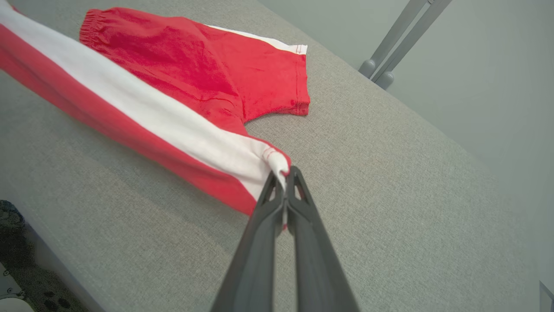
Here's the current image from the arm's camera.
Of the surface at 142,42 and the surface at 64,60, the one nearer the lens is the surface at 64,60.
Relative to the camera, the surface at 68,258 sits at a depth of 19.5 cm.
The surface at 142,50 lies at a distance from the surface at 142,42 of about 0.9 cm.
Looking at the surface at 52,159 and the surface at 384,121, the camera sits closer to the surface at 52,159.
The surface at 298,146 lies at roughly 28.3 cm from the camera.
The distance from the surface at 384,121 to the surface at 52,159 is 45.1 cm.
